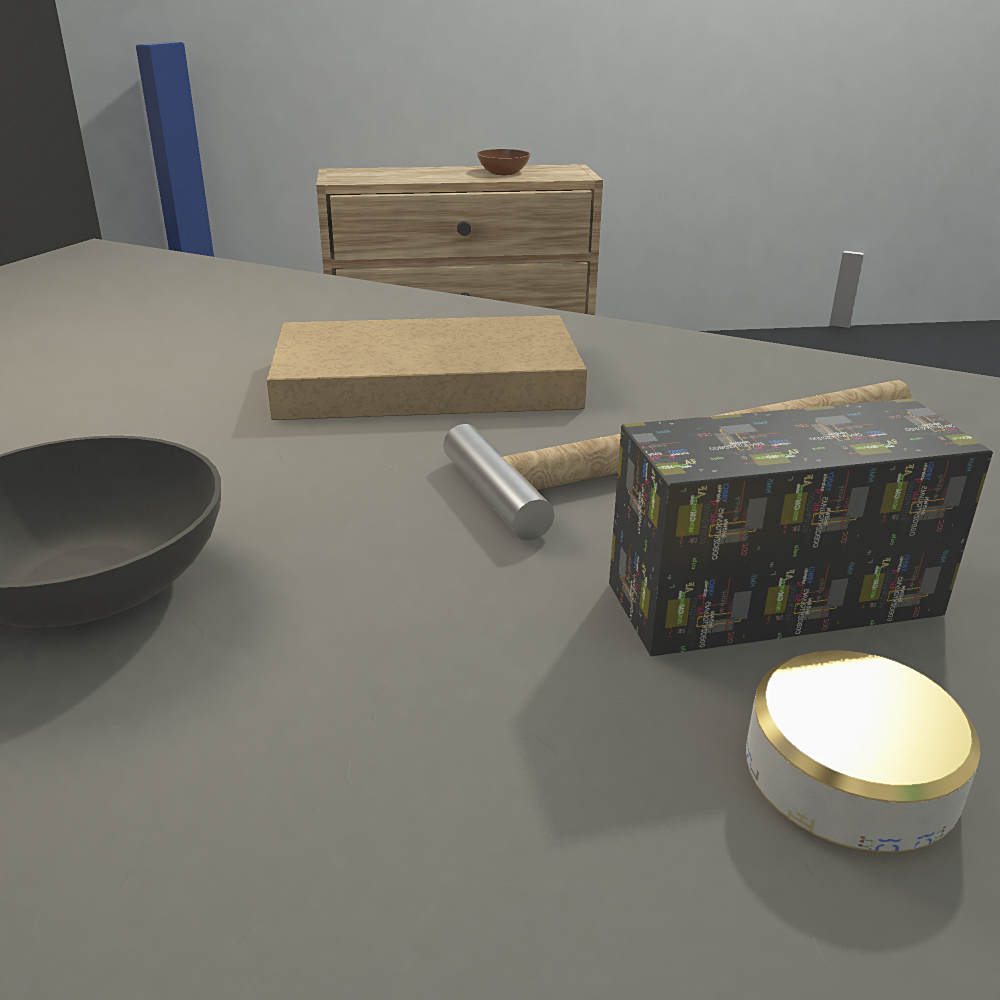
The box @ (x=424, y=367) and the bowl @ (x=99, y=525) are 0.26 m apart.
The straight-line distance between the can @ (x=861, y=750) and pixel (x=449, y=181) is 1.61 m.
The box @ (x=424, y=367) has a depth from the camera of 0.70 m.
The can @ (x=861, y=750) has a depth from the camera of 0.36 m.
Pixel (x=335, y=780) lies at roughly 0.39 m from the camera.
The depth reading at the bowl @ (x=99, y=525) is 0.55 m.
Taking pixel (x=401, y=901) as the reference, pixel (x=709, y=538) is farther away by 0.09 m.
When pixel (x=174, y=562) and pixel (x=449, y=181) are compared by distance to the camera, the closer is pixel (x=174, y=562).
